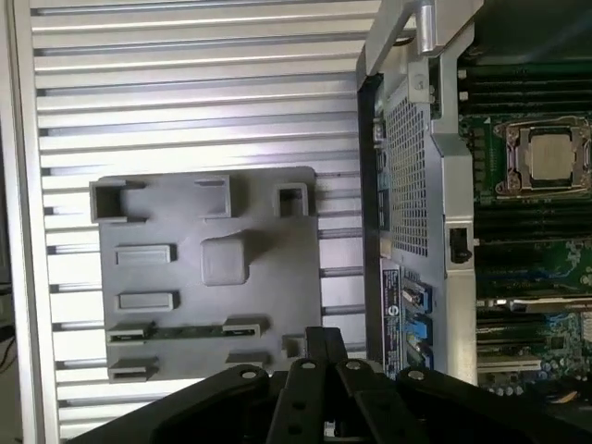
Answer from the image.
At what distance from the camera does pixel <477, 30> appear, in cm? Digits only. 28.6
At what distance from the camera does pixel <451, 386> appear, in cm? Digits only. 9.6
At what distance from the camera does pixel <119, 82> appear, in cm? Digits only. 36.8
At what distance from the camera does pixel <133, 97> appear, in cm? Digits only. 36.9
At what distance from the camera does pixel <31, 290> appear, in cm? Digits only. 37.5
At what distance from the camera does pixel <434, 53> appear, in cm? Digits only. 21.0
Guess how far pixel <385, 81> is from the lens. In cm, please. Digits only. 30.8
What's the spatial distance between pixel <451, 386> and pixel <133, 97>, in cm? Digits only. 38.4
